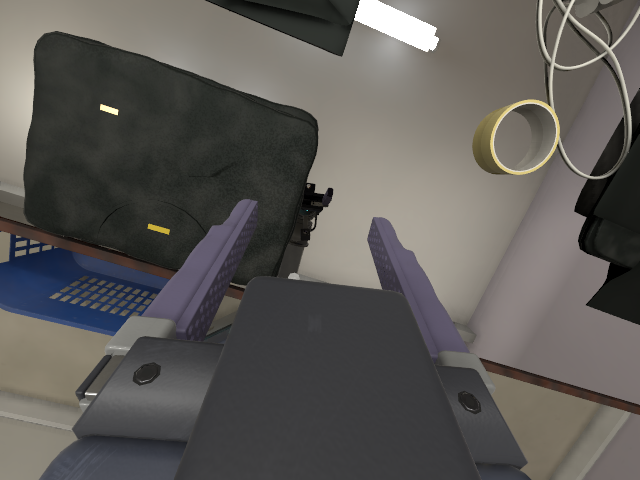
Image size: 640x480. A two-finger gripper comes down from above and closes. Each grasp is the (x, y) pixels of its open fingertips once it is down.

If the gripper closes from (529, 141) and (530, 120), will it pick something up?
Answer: No

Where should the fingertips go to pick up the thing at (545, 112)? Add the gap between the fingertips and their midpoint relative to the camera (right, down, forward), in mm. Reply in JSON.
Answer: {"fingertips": [[515, 160], [515, 182]], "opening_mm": 28, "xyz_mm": [252, -88, 342]}

